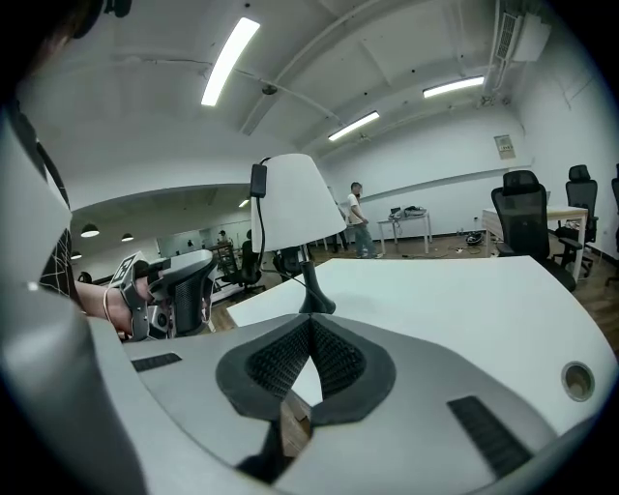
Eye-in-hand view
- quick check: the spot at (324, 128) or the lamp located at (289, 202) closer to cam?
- It's the lamp located at (289, 202).
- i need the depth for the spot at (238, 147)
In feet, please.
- Its depth is about 9.0 ft.
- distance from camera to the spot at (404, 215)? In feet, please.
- Its depth is about 8.0 ft.
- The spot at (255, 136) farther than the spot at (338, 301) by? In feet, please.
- That's about 8.2 ft.
